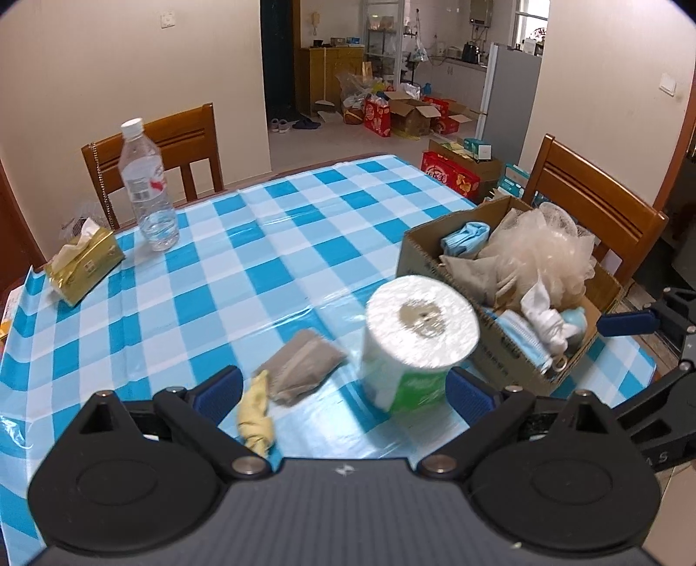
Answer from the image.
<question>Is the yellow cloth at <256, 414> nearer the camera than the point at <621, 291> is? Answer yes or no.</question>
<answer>yes</answer>
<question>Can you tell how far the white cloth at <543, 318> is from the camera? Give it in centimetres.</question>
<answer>29.7cm</answer>
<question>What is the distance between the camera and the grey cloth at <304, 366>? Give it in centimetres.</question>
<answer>32.4cm</answer>
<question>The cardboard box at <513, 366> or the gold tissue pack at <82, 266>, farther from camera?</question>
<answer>the gold tissue pack</answer>
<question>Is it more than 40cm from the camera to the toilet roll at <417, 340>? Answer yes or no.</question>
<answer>no</answer>
